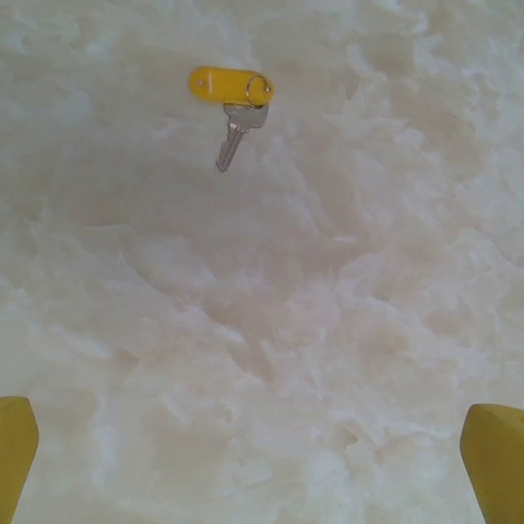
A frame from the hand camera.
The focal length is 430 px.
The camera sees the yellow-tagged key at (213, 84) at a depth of 0.24 m.
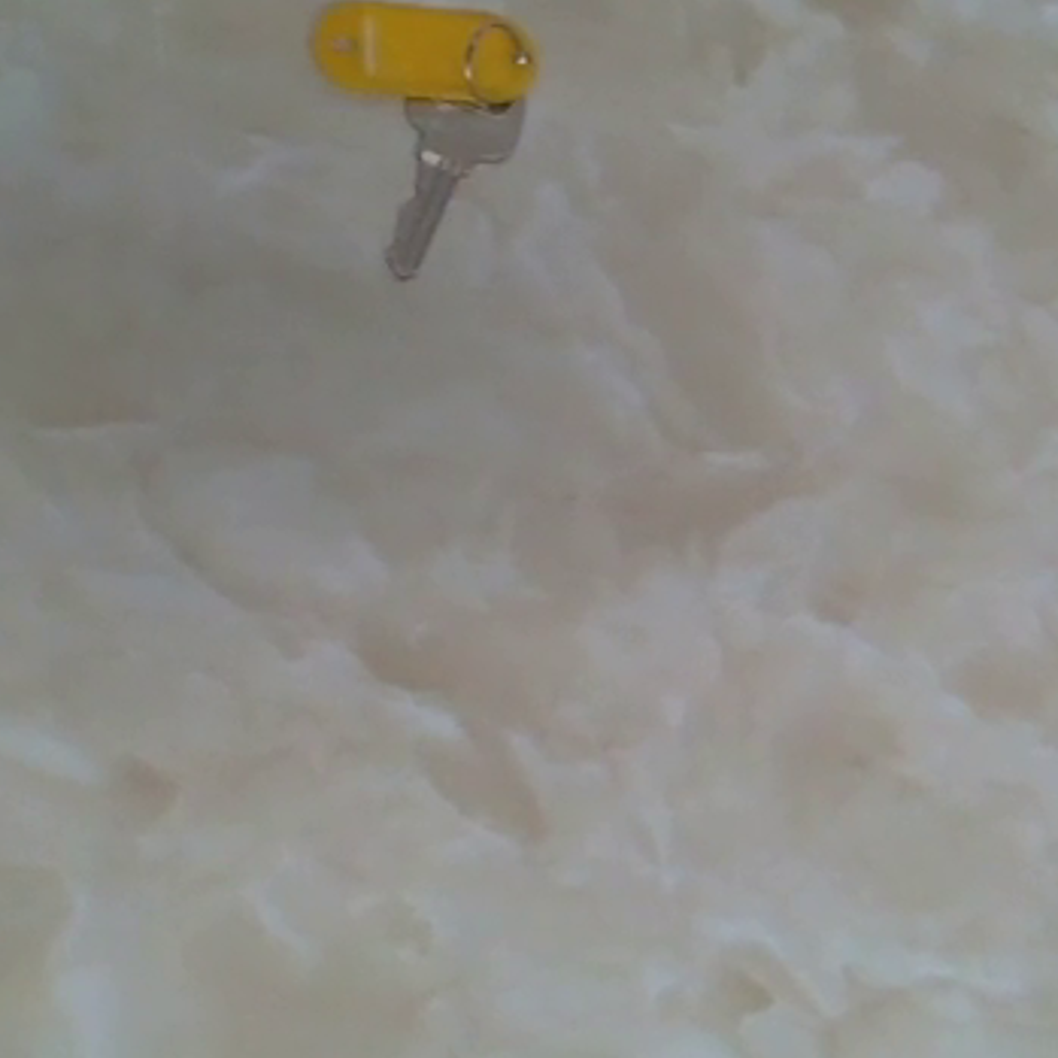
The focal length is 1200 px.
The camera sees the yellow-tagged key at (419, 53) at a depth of 0.26 m.
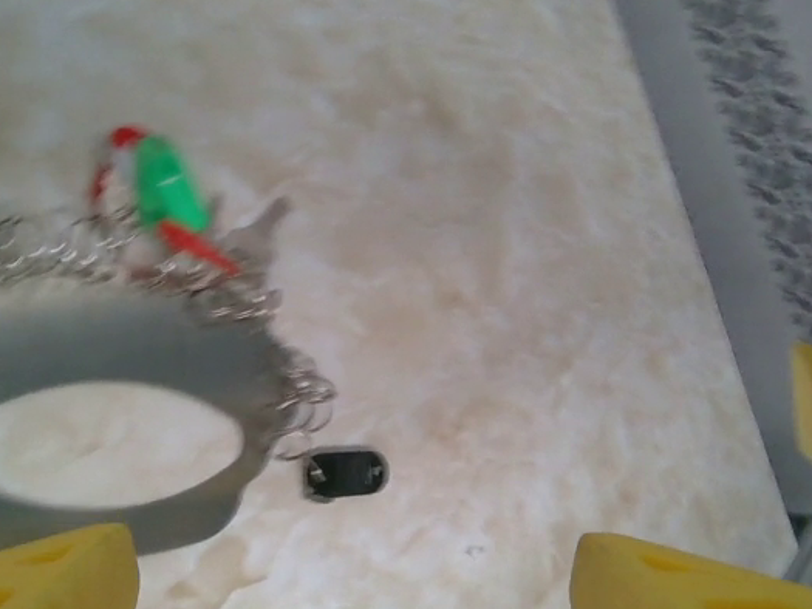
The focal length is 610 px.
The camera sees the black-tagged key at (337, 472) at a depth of 0.30 m.
